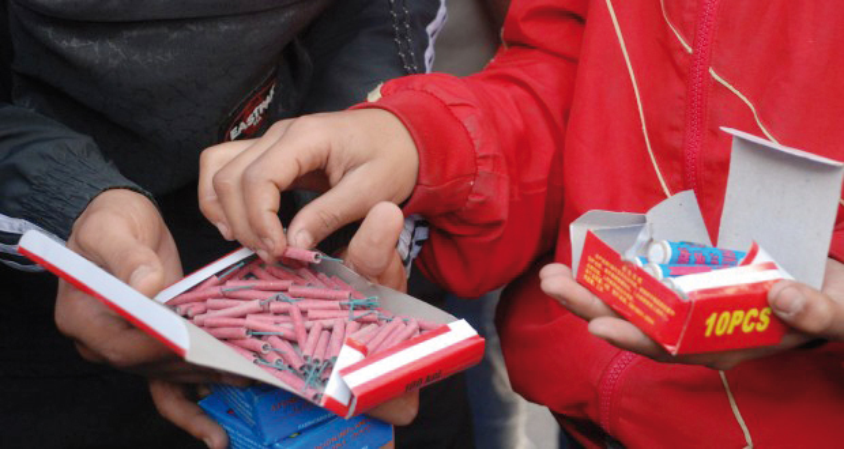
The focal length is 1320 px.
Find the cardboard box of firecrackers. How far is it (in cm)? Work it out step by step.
Pixel: (289, 325)
Edge pixels: (19, 248), (477, 362)
Apparent span = √((477 − 19)² + (362 − 248)²) = 472 px
Physical span ≈ 25.0 cm
Distance = focal length × physical span ÷ apparent span = 1320 × 25.0 ÷ 472 = 69.9 cm
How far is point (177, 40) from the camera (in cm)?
86.9
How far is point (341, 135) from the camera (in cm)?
77.4
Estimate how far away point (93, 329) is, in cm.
77.9
